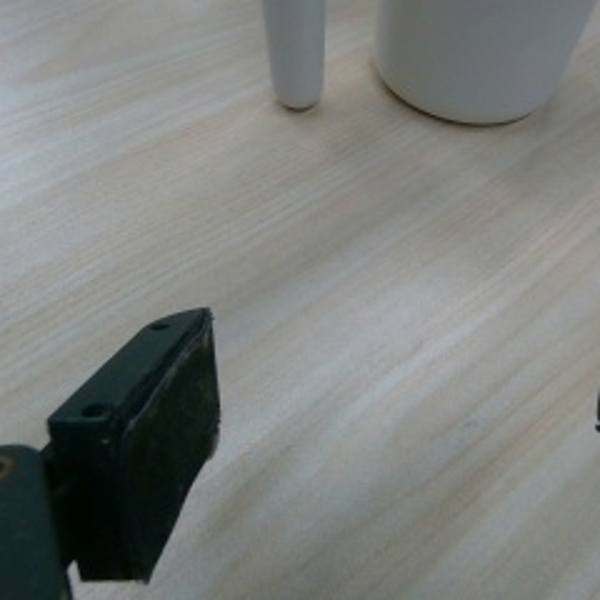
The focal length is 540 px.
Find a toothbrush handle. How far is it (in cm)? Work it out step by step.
Position in the image: (293, 48)
Endpoints: (268, 56), (323, 56)
Apparent span = 323 − 268 = 55 px
Real span ≈ 1.8 cm
Distance = focal length × real span ÷ apparent span = 540 × 1.8 ÷ 55 = 17.7 cm
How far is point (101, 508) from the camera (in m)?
0.064
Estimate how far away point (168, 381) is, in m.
0.075
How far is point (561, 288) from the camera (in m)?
0.158
